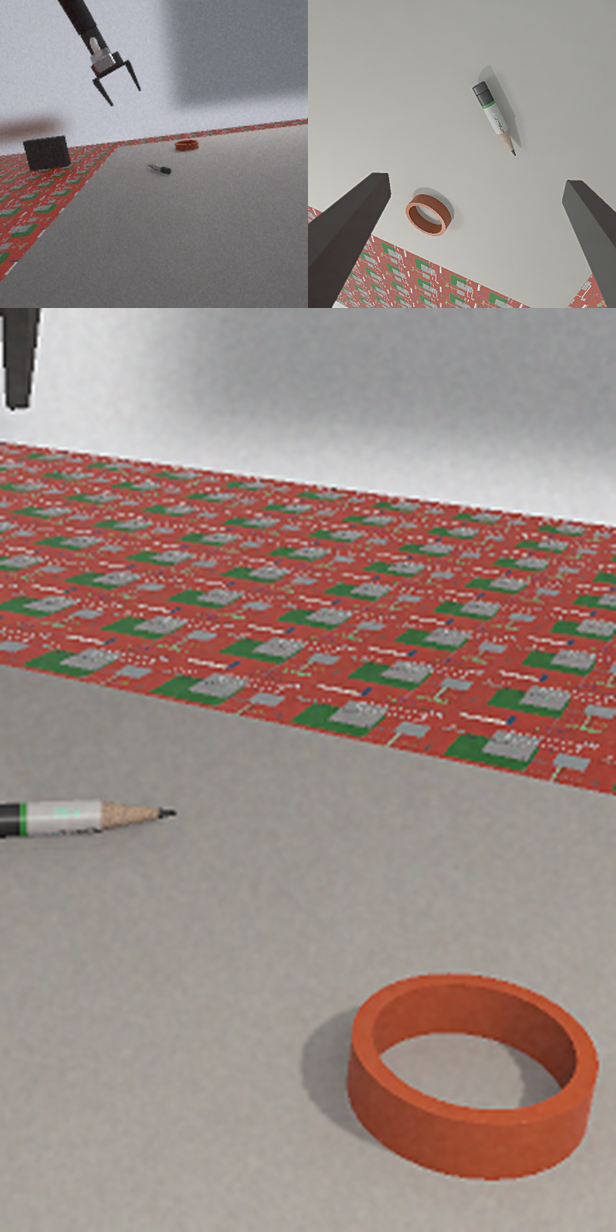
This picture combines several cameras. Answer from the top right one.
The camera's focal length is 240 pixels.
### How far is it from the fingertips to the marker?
21.7 cm

